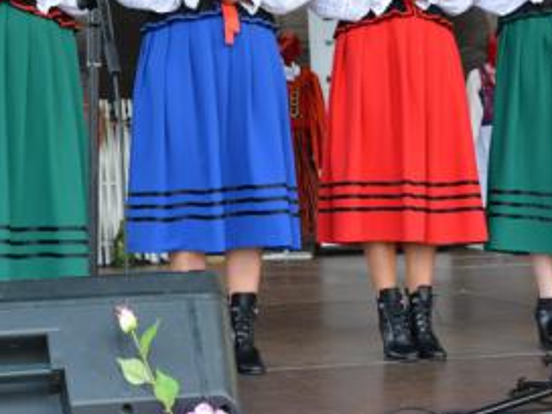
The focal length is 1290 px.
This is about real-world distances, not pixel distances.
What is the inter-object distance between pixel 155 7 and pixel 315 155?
4.98 meters

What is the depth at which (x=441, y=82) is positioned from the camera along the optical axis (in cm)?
333

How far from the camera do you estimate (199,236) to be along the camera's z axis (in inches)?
123

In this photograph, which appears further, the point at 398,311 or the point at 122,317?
the point at 398,311

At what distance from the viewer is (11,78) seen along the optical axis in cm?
304

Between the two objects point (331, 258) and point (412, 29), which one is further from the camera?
point (331, 258)

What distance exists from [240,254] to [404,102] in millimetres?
573

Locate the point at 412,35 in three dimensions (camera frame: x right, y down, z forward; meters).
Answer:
(0.35, -0.44, 3.31)

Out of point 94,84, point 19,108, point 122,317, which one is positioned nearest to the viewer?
point 122,317

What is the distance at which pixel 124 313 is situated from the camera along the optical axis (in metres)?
1.34

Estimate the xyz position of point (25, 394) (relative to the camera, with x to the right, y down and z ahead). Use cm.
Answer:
(-31, 23, 159)

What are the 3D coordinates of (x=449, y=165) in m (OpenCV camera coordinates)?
(0.45, -0.11, 3.34)

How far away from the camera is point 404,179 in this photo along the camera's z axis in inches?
130

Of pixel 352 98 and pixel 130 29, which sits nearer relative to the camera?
pixel 352 98

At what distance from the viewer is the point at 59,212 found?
3.05 metres

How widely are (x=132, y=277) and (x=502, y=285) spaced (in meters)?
4.18

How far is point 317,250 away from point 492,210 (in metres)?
4.97

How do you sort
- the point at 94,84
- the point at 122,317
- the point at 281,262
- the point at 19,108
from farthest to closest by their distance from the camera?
the point at 281,262 → the point at 19,108 → the point at 94,84 → the point at 122,317

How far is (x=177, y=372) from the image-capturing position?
155cm

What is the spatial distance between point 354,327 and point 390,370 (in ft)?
3.35

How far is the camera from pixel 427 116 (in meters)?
3.33

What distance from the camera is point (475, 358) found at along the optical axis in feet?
11.0

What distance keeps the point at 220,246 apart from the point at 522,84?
952 millimetres
